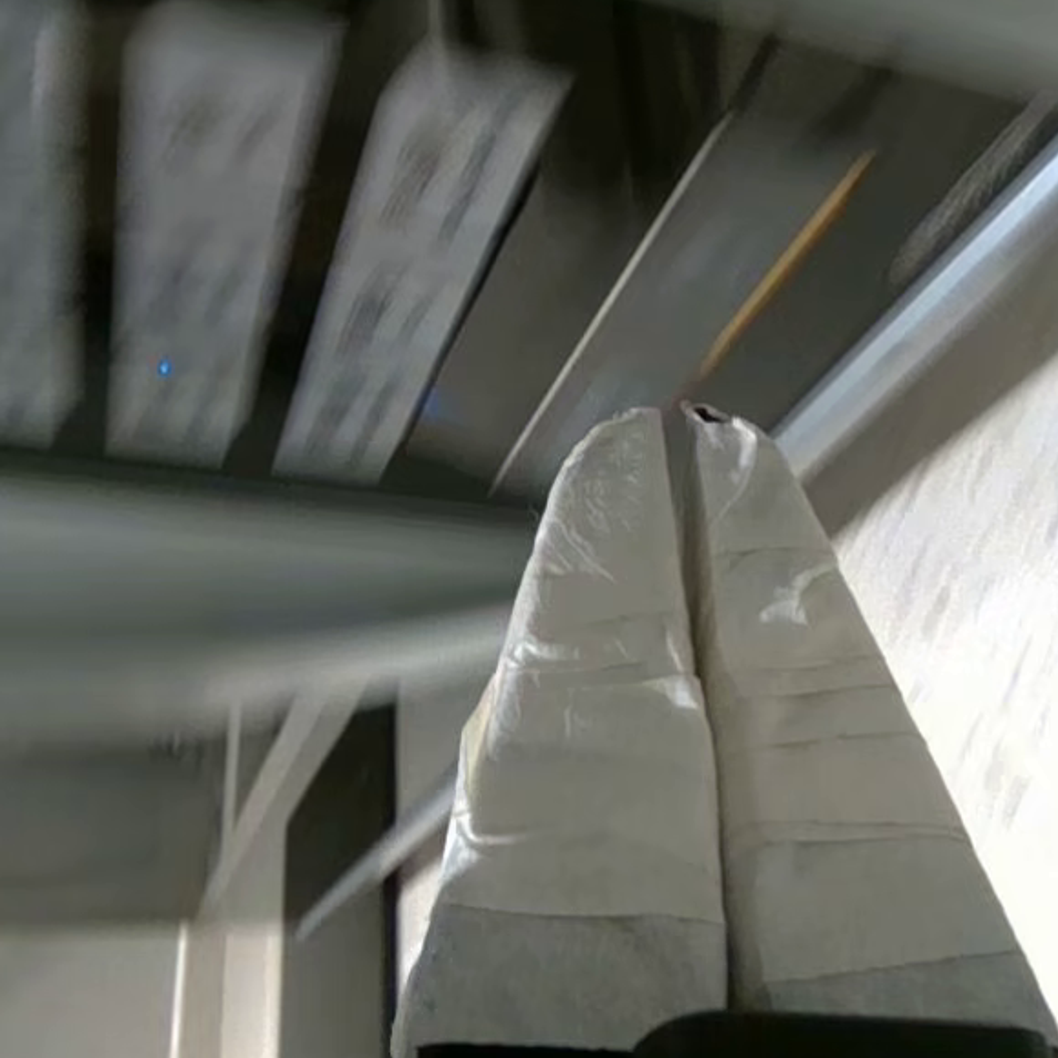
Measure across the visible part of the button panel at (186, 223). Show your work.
Real span ≈ 1.6 cm
Opposite edges: (119, 207), (288, 249)
Span in pixels = √((288 − 119)² + (249 − 207)²) = 174 px
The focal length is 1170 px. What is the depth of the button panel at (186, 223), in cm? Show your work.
Depth = focal length × real span ÷ span in pixels = 1170 × 1.6 ÷ 174 = 10.8 cm
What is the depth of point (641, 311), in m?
0.13
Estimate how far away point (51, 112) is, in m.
0.10
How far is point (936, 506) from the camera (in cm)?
17.8
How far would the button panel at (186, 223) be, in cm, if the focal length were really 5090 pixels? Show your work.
Depth = focal length × real span ÷ span in pixels = 5090 × 1.6 ÷ 174 = 46.8 cm
